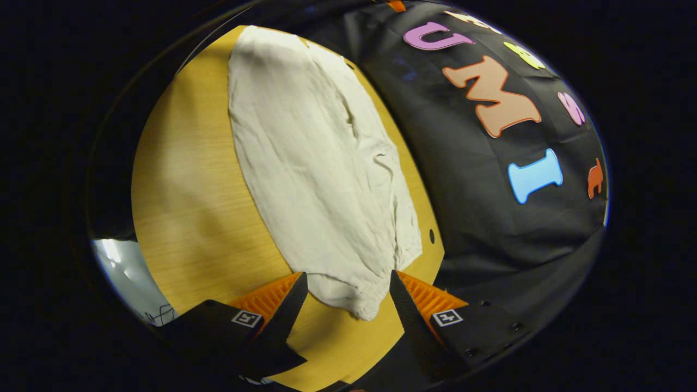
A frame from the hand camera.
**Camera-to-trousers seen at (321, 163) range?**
21.6 cm

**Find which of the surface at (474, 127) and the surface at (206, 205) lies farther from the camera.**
The surface at (474, 127)

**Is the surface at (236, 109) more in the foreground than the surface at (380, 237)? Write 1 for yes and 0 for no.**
1

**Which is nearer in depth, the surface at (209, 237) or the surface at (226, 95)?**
The surface at (209, 237)

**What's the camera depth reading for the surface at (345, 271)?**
19.0 cm

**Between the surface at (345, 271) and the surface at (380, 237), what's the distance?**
9.8 cm

